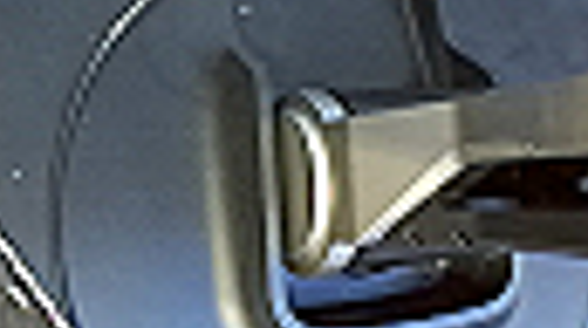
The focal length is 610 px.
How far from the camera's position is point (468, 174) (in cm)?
31.9

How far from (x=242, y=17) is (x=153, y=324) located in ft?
0.833

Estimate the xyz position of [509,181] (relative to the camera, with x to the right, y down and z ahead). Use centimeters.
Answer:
(11.0, 0.9, 32.8)

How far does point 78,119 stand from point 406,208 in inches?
8.70

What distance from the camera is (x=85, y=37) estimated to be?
413 mm

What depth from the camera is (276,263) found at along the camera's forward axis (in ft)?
1.345

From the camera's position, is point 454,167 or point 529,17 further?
point 529,17

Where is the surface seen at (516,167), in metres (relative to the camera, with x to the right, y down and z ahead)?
(0.114, 0.002, 0.327)

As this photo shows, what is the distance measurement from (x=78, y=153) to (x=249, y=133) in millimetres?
116

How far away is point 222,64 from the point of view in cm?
45.1

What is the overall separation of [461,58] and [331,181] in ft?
0.799

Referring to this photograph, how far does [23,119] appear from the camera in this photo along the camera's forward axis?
38.5cm

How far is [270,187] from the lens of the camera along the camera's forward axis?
0.412 metres

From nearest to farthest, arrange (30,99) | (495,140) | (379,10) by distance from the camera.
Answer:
1. (495,140)
2. (30,99)
3. (379,10)

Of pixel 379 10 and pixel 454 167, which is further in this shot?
pixel 379 10

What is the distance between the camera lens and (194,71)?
0.443 metres

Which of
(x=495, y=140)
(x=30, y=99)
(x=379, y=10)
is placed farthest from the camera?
(x=379, y=10)

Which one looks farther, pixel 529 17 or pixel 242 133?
pixel 529 17

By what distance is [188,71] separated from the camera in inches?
17.37

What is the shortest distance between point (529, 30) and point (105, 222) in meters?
0.433

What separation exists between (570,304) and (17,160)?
18.41 inches

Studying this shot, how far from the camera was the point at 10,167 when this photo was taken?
1.233 feet

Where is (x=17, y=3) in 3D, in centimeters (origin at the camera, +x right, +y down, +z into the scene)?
(-18.7, -10.9, 39.8)
